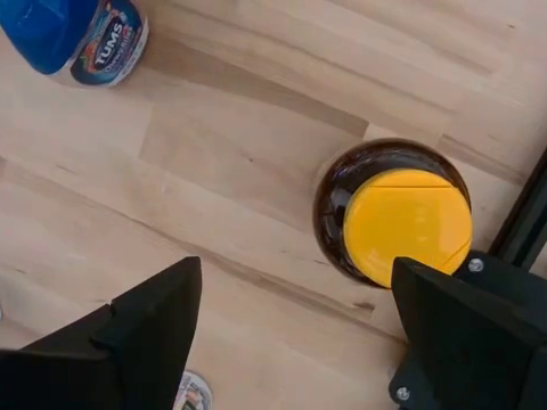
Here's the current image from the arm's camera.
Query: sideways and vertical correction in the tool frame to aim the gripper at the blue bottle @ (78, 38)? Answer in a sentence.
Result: In the end effector's frame, pointing the fingers straight at the blue bottle @ (78, 38) calls for a shift of 11.7 centimeters to the left and 7.2 centimeters up.
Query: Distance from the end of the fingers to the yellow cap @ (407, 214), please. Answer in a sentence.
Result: From the fingertips, the distance to the yellow cap @ (407, 214) comes to 5.4 centimeters.
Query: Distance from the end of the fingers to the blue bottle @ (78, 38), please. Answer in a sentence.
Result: From the fingertips, the distance to the blue bottle @ (78, 38) comes to 19.0 centimeters.
